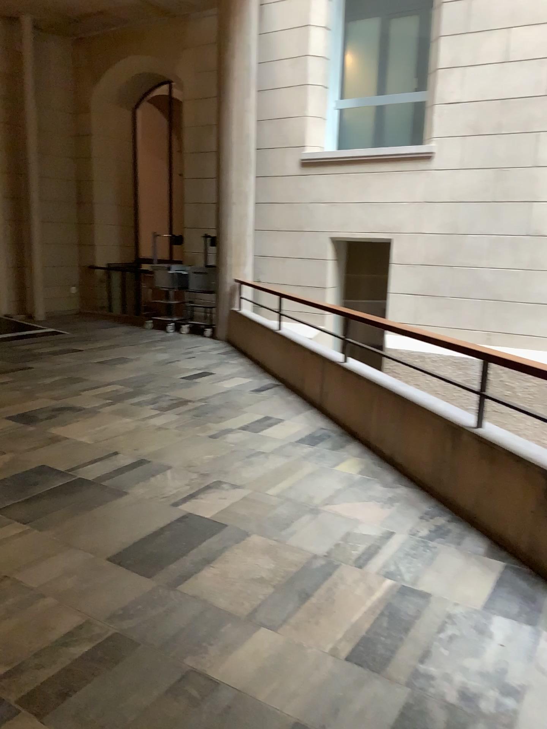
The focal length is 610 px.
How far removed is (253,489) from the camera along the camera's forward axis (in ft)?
12.0

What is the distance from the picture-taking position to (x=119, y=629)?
2.32 m

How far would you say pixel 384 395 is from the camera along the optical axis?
4305mm

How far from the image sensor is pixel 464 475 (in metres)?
3.37

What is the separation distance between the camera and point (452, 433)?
3510 millimetres

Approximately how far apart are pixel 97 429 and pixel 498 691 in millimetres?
3402

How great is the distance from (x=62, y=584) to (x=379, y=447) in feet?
8.01

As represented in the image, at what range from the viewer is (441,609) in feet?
8.20

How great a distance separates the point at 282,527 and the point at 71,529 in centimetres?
108

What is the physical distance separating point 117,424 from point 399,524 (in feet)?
8.09

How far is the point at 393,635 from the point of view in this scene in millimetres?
2332

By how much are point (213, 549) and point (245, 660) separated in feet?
2.64

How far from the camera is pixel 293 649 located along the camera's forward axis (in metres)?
2.24

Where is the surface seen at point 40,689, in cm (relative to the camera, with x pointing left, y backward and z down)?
(78, -201, 108)

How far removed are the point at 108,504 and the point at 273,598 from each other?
1278mm

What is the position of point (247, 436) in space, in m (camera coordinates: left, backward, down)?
(0.20, -4.63, 0.56)

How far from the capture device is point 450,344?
346 centimetres

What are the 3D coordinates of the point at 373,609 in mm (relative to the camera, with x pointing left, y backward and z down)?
(-404, -2494, 1014)
